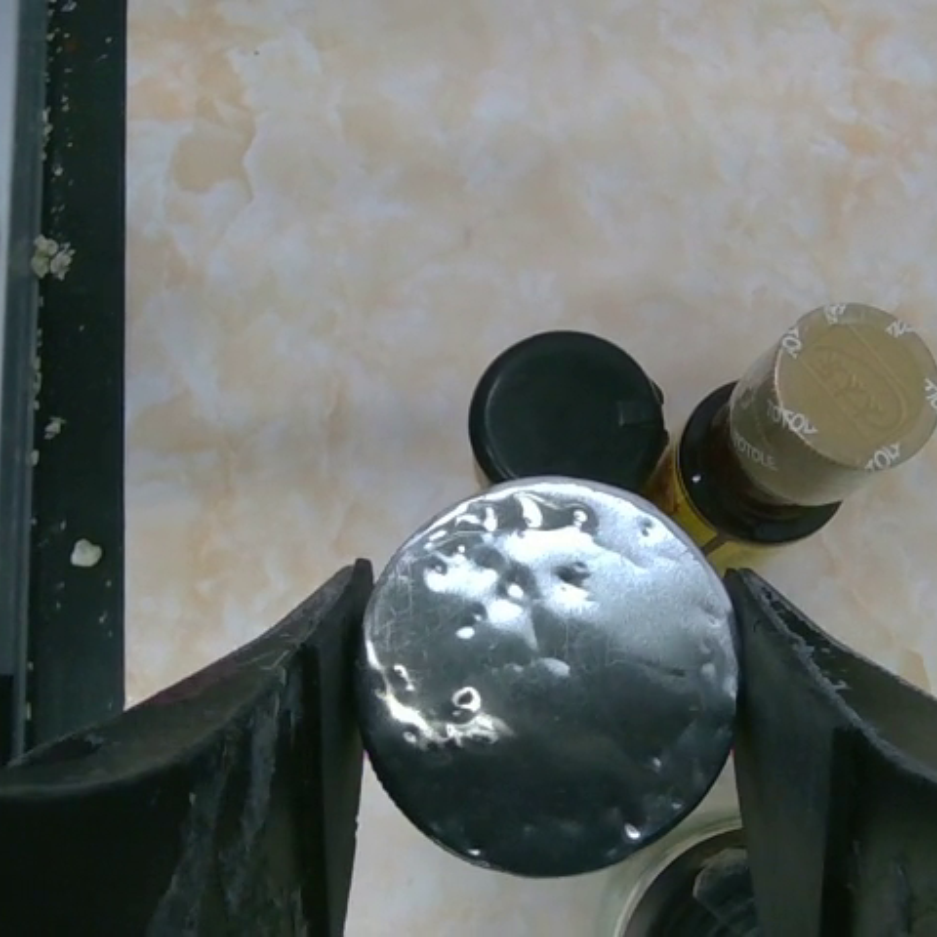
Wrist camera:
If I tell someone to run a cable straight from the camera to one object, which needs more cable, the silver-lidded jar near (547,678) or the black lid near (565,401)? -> The black lid.
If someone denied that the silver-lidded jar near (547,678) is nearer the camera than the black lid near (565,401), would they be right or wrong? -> Wrong.
